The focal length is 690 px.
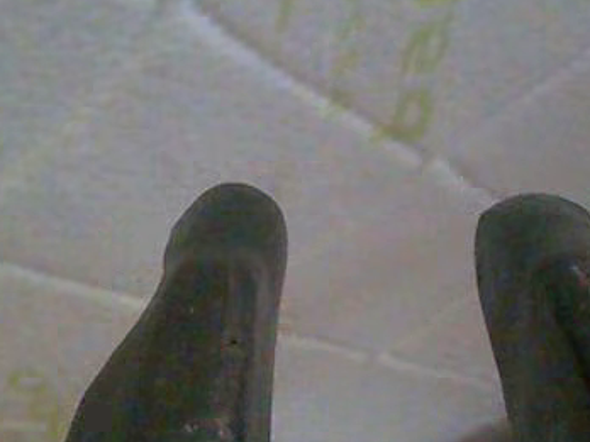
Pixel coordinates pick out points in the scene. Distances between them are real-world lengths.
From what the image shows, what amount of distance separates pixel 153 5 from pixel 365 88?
69 millimetres

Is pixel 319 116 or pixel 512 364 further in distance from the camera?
pixel 319 116

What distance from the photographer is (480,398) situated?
47.4 centimetres

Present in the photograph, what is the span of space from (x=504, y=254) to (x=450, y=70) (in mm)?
132

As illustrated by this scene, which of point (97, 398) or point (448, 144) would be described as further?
point (448, 144)

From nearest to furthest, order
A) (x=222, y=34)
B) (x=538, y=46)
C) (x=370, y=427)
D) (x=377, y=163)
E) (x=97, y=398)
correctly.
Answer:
(x=97, y=398) → (x=222, y=34) → (x=538, y=46) → (x=377, y=163) → (x=370, y=427)

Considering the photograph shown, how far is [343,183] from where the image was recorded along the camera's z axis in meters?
0.239

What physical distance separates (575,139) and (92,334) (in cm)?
20.3

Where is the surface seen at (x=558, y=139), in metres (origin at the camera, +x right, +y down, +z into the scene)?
(0.098, -0.030, 0.248)

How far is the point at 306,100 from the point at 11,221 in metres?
0.098

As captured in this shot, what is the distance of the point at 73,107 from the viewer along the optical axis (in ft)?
0.610

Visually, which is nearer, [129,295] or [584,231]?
[584,231]

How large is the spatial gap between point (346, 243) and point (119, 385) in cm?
20.9

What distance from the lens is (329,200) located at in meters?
0.245

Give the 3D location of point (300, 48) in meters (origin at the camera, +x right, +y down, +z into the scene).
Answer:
(0.002, -0.047, 0.187)

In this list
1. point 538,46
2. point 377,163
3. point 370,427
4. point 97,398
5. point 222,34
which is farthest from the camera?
point 370,427

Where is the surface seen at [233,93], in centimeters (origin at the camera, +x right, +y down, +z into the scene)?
(-1.8, -3.6, 19.5)

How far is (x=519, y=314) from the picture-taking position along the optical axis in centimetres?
7.8

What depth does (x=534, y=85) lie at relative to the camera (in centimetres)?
22.1

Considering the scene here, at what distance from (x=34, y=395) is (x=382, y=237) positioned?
0.555 feet

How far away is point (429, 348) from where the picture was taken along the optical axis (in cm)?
37.5

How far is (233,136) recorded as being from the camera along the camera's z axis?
0.208 meters

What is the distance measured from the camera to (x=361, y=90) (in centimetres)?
20.5
